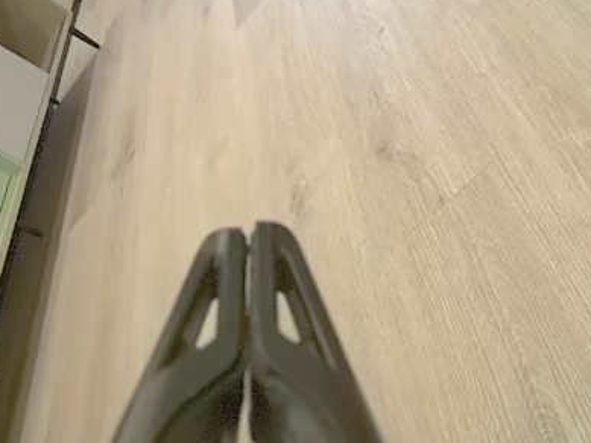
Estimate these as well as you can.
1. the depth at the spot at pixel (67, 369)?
151.0 centimetres from the camera.
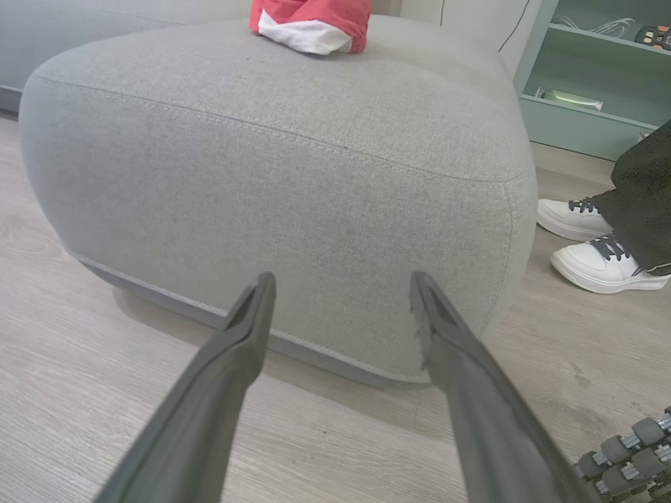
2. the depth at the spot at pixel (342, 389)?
47.2 centimetres from the camera.
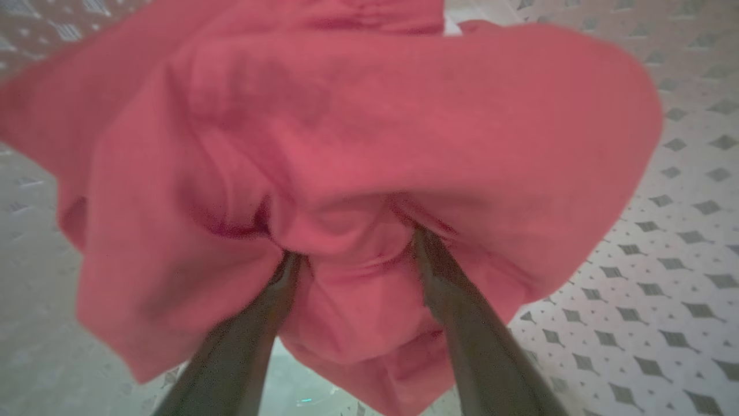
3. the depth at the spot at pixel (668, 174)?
18.7 centimetres from the camera.
